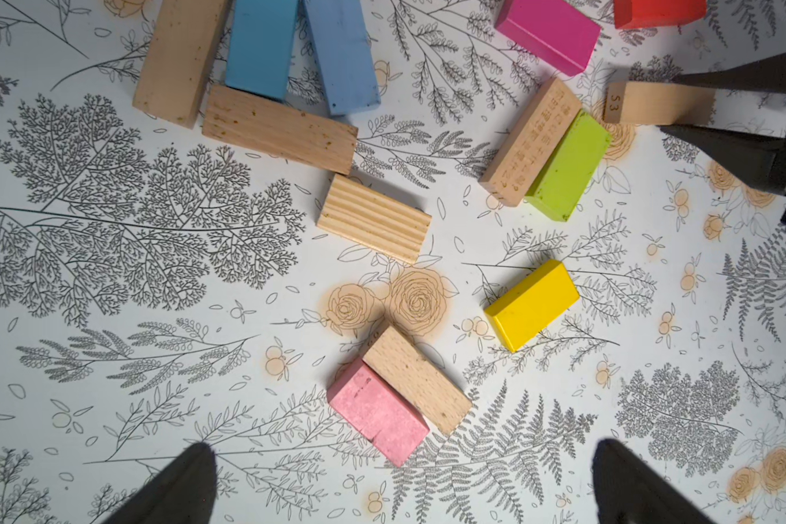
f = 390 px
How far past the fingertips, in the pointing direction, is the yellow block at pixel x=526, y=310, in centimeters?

13.7 cm

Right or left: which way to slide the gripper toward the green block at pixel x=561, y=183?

right

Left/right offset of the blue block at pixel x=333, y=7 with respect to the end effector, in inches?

1.3 in to the left

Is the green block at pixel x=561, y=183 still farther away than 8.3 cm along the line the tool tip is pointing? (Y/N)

Y

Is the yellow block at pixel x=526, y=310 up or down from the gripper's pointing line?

down

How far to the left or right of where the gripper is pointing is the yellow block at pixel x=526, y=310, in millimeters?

80 mm to the right

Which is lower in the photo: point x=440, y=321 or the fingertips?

the fingertips

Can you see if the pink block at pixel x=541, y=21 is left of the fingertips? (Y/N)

N

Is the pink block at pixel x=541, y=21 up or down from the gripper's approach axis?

up

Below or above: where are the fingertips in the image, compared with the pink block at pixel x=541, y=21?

below

